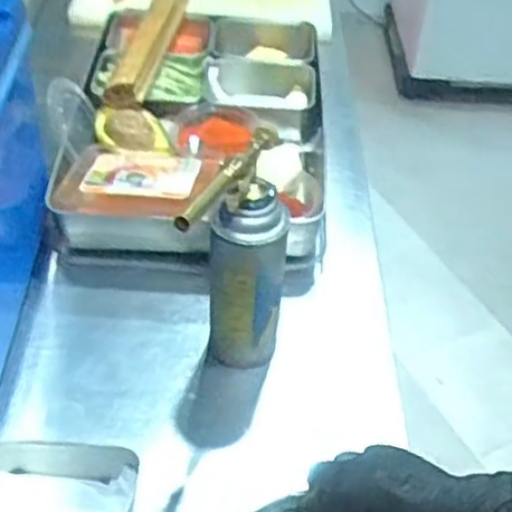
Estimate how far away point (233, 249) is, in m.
0.601
